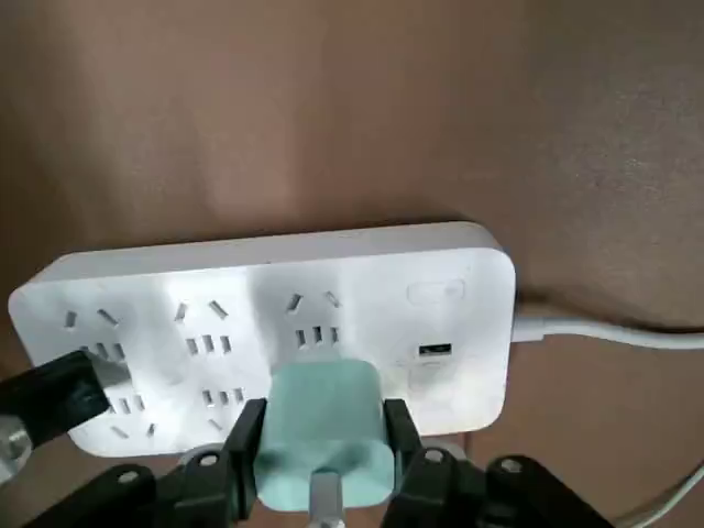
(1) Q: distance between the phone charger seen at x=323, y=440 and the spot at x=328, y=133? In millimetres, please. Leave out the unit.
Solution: 104
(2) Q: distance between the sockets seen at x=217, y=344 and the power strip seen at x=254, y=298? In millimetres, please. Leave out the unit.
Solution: 25
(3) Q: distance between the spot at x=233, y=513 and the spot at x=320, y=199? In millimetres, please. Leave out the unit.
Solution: 107
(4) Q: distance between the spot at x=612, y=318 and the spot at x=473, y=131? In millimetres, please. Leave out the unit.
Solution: 113
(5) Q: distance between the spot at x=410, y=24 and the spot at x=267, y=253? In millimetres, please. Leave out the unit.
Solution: 91
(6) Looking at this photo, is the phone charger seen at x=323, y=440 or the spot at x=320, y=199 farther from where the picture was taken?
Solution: spot at x=320, y=199
